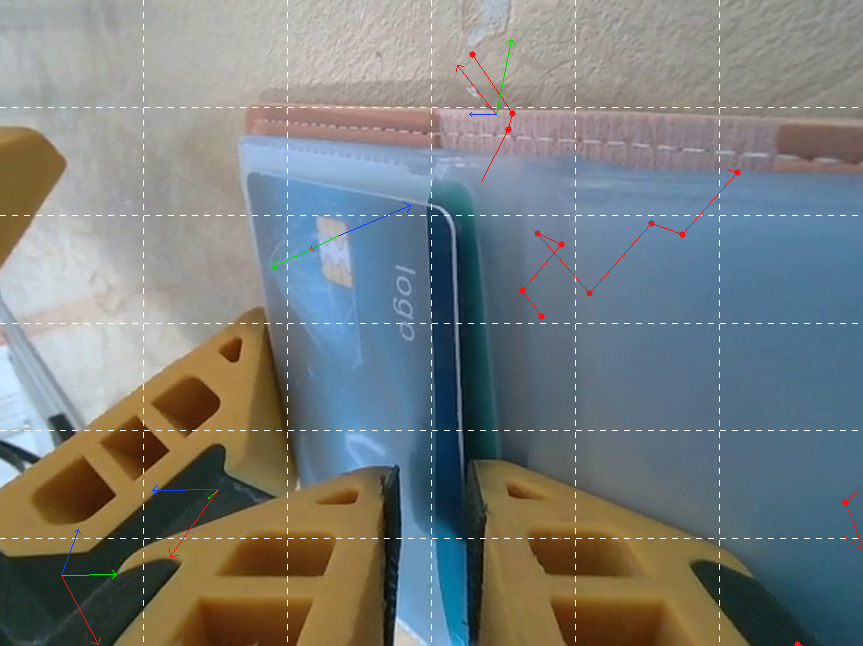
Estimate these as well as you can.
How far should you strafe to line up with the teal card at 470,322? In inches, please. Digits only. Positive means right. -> 0.2
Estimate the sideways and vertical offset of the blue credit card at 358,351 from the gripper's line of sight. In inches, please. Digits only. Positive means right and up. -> -0.5, 0.6
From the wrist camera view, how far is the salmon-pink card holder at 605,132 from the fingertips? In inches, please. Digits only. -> 2.3
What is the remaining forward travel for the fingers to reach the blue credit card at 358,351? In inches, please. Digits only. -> 0.6
